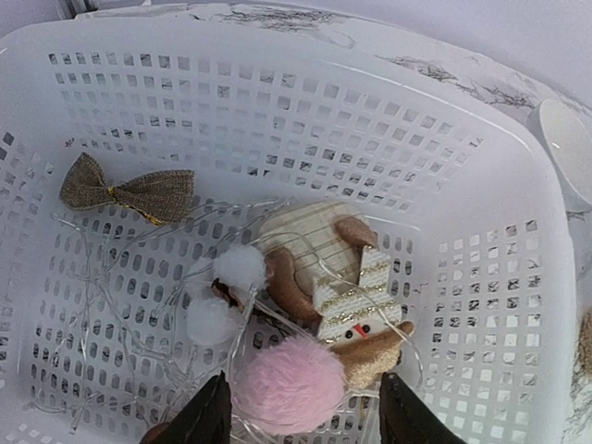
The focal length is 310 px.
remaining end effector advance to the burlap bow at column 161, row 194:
111 millimeters.
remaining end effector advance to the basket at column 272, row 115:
103 millimeters.
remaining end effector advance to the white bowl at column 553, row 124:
205 millimeters.
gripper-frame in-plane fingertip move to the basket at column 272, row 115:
Left: 17 millimeters, then up: 76 millimeters.
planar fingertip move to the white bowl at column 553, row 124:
Right: 264 millimeters, then up: 85 millimeters.
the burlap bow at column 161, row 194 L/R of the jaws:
Left.
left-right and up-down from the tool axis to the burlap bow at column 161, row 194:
Left: 89 millimeters, then up: 31 millimeters.
